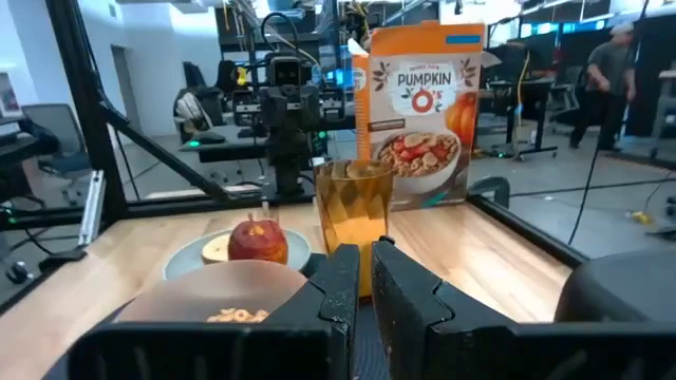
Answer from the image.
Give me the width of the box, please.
22 cm

